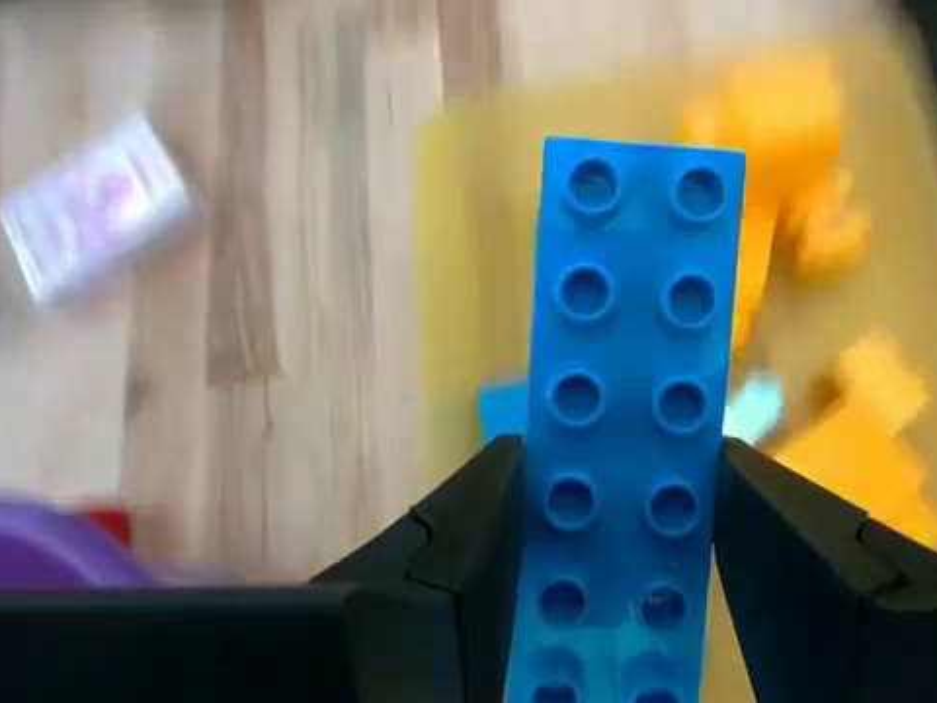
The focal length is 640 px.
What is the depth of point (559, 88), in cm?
32.6
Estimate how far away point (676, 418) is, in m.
0.099
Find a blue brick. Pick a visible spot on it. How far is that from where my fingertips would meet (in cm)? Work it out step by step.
Where the fingertips would meet: at (620, 462), depth ≈ 10.9 cm
Blue brick: at (639, 221), depth ≈ 9.8 cm
Ahead = object depth − fingertip depth = 9.8 − 10.9 = -1.1 cm
Right of the fingertips ≈ 0.2 cm
Down from the fingertips ≈ -3.9 cm
Total distance = √(ahead² + right² + down²) = √((-1.1)² + 0.2² + (-3.9)²) = 4.1 cm
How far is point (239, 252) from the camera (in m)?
0.329
